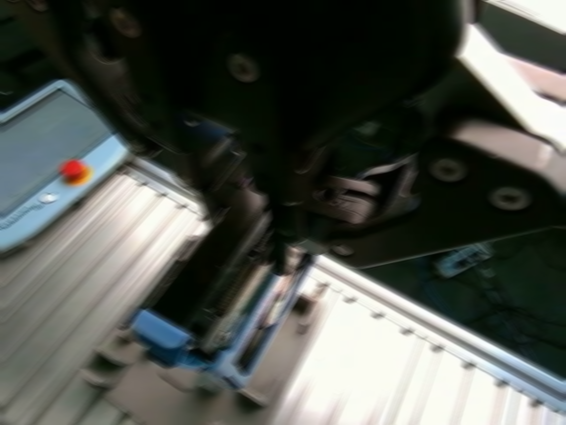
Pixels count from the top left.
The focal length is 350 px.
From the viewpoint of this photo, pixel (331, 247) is 11 centimetres away.
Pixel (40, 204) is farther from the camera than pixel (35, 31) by 40 centimetres.
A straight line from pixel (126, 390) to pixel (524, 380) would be 47 centimetres long.
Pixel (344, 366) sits 42 centimetres from the camera.
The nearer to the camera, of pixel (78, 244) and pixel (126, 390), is pixel (126, 390).
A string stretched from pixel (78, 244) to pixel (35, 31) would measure 47 centimetres.
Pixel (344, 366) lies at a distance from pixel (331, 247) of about 35 centimetres.
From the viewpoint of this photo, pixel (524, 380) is 41 centimetres away.
